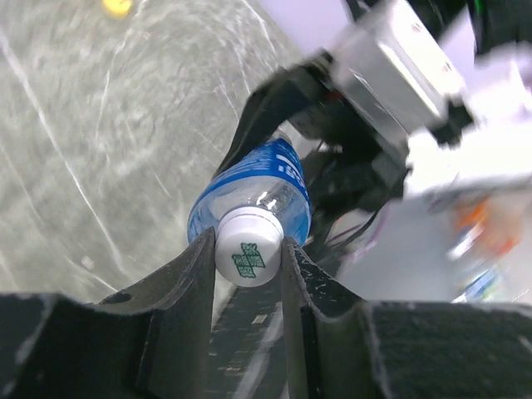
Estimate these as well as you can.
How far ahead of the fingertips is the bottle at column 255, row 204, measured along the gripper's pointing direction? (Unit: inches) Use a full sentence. The forward distance from the fingertips along the gripper's pointing direction to the bottle at column 255, row 204 is 0.6in.
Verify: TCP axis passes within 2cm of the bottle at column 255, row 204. yes
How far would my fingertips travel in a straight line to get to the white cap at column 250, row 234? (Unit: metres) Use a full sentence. The separation between the fingertips and the white cap at column 250, row 234 measures 0.017m.
